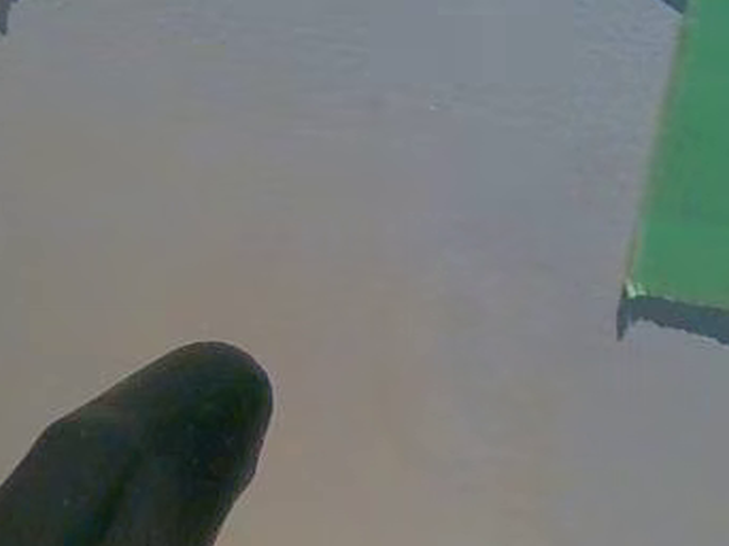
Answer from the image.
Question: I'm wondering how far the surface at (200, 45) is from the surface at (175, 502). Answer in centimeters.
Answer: 18.6

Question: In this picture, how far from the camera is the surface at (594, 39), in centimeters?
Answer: 20.6

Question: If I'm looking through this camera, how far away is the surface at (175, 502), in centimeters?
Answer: 7.8

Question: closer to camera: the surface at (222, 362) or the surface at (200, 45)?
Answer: surface at (222, 362)

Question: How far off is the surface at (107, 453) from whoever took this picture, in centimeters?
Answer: 7.3

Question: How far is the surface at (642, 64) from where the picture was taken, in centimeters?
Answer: 20.5

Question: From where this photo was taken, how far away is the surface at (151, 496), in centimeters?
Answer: 7.4

